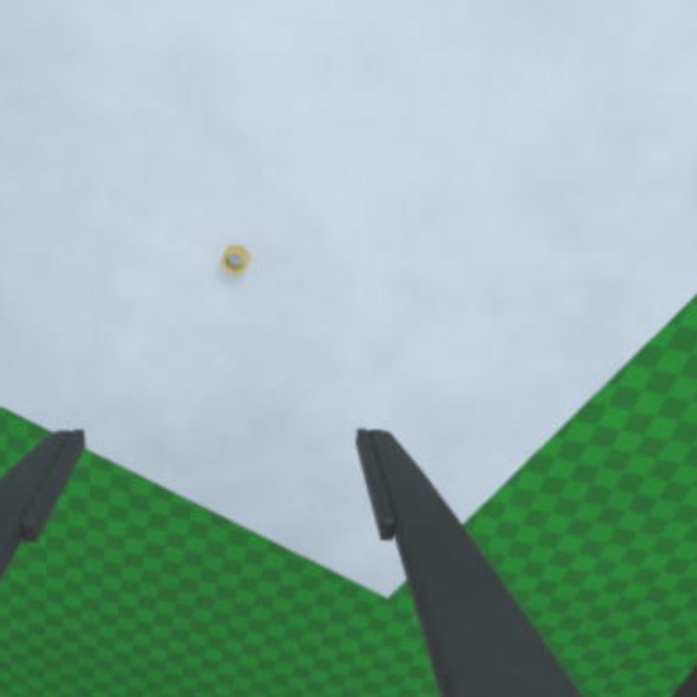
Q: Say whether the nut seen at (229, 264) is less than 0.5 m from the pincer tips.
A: Yes.
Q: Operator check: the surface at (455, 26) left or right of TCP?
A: right
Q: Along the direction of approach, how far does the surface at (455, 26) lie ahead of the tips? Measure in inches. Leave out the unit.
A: 6.4
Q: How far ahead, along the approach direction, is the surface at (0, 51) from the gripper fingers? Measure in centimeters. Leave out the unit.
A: 18.6
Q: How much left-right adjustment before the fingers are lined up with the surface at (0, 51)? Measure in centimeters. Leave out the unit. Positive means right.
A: -10.7
